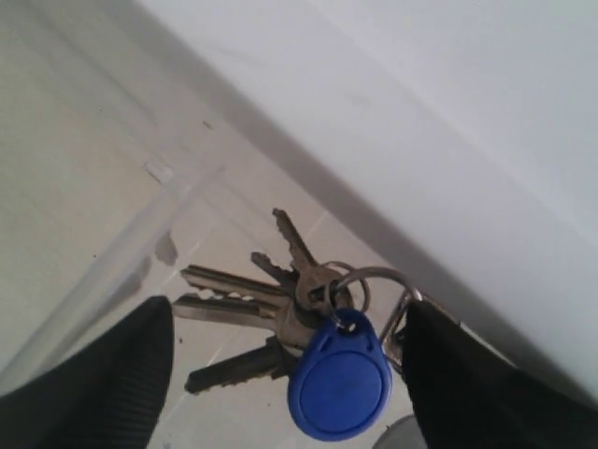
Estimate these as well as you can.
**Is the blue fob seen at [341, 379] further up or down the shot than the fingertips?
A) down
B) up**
A)

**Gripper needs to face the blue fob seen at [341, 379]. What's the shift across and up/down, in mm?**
12 mm right; 12 mm down

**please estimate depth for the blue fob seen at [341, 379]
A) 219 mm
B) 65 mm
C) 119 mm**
C)

